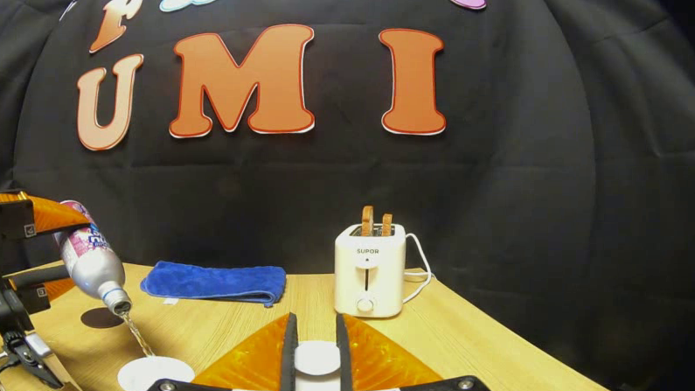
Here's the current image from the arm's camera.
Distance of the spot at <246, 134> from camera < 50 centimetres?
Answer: Nope
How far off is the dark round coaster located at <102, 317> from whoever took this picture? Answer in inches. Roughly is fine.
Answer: 13
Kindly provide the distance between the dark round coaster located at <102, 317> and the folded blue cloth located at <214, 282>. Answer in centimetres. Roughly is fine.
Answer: 28
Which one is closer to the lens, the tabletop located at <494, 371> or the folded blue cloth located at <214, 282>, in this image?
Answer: tabletop
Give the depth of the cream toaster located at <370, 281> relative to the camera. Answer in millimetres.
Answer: 440
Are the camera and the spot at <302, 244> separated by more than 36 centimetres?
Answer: Yep
